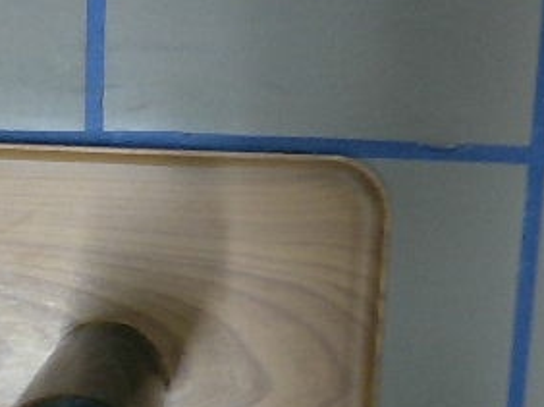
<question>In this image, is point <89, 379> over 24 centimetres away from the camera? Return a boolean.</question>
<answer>True</answer>
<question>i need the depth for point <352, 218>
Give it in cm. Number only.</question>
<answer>50.1</answer>
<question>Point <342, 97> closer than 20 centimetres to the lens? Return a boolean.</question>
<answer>False</answer>
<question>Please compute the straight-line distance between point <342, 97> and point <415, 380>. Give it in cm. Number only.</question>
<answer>16.5</answer>
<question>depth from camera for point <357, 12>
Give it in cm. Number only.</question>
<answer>49.3</answer>
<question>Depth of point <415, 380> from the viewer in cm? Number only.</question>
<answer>51.4</answer>
